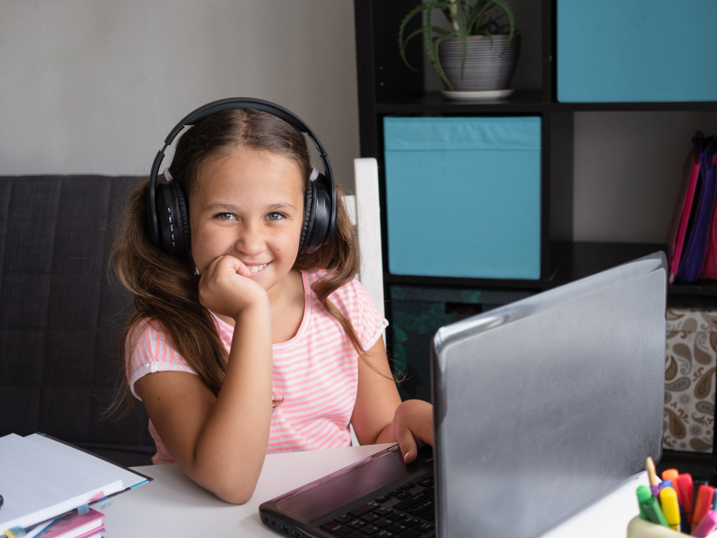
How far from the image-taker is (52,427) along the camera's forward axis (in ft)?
5.84

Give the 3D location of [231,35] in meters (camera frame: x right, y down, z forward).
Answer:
(-0.34, -0.63, 2.15)

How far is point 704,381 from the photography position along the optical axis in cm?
168

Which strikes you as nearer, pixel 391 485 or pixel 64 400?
pixel 391 485

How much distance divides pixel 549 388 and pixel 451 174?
1139 mm

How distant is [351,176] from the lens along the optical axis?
2196 millimetres

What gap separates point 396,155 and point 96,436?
2.98ft

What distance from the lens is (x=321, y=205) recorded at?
3.43ft

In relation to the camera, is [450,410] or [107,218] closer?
[450,410]

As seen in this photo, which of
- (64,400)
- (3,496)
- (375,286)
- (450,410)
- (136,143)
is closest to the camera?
(450,410)

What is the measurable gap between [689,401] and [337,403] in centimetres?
94

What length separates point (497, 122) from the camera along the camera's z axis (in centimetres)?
165

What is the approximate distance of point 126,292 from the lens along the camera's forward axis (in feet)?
5.65

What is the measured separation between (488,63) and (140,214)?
94 centimetres

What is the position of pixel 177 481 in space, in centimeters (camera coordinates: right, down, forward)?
(-19, 23, 85)

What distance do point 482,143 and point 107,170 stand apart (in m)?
1.20

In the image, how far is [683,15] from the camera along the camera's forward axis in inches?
59.1

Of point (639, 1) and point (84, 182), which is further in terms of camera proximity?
point (84, 182)

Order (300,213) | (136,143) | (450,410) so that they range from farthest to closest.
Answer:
(136,143) → (300,213) → (450,410)

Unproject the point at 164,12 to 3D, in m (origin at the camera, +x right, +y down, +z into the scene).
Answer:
(-0.53, -0.70, 2.18)

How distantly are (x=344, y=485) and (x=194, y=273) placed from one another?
42 centimetres

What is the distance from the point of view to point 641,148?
6.24ft

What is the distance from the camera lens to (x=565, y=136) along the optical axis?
185 centimetres
